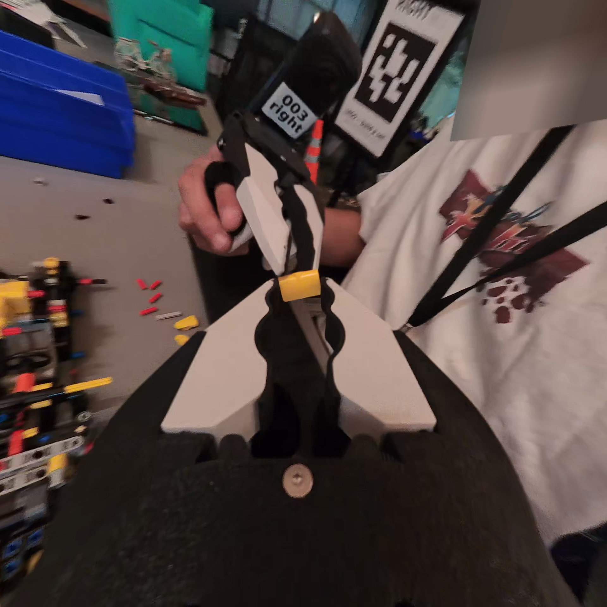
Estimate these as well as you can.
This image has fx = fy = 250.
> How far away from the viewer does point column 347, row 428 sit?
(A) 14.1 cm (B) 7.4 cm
B
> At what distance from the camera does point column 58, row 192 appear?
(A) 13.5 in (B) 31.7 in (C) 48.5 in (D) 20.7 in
A
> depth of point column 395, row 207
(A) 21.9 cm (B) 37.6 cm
B
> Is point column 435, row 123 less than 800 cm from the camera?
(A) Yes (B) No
A
